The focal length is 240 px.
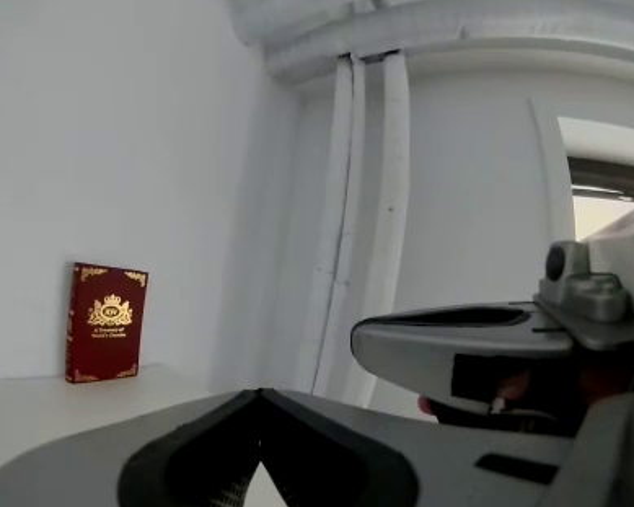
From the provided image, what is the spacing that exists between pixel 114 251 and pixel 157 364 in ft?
1.157

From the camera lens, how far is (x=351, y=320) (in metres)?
0.761

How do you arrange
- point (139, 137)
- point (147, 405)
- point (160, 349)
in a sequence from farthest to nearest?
point (160, 349) > point (139, 137) > point (147, 405)

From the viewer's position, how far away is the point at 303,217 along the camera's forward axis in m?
1.088

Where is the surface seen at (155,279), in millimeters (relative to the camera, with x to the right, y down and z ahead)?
(-429, 70, 565)

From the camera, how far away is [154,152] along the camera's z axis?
53.1 centimetres

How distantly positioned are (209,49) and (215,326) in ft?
3.208

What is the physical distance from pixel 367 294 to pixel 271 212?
531 millimetres

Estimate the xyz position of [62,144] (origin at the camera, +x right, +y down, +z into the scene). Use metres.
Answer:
(-0.515, -0.247, 0.320)

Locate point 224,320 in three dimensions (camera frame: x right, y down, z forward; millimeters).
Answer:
(-324, 242, 815)

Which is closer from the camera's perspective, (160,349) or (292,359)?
(160,349)

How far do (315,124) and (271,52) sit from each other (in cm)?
38.4

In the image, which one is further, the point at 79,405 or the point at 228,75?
the point at 228,75

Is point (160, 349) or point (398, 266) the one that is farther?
point (398, 266)

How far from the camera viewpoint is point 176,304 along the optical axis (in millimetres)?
631

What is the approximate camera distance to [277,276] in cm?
109.0

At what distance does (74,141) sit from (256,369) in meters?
1.062

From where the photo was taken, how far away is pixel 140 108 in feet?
1.570

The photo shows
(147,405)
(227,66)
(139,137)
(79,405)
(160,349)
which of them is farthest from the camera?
(227,66)

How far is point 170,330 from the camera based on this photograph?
61.3cm

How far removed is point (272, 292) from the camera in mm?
1075

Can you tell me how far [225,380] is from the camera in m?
0.837

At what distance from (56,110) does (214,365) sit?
897 mm
